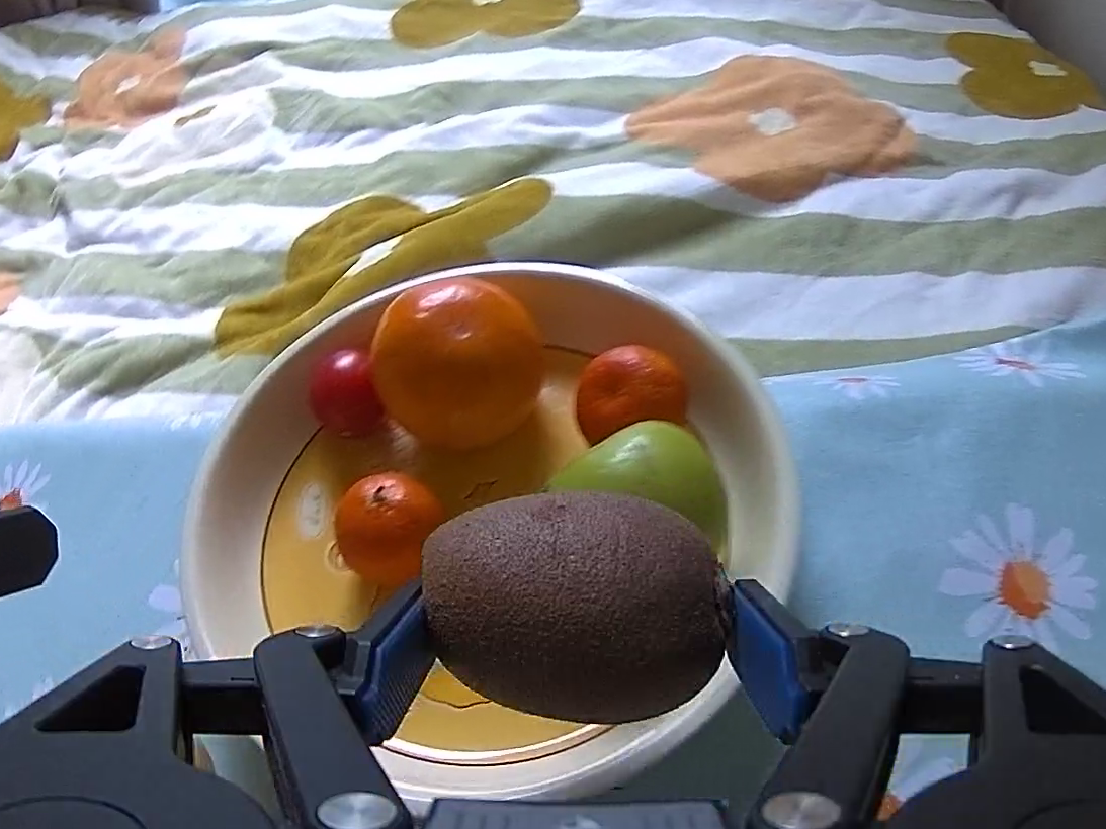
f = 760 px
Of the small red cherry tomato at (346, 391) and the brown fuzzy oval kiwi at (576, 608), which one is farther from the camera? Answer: The small red cherry tomato
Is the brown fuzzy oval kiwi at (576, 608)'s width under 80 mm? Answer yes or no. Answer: Yes
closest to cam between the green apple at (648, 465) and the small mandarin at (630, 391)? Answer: The green apple
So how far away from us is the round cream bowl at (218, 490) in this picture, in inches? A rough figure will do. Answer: 10 in
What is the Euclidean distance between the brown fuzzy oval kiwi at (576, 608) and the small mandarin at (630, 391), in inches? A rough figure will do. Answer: 5 in
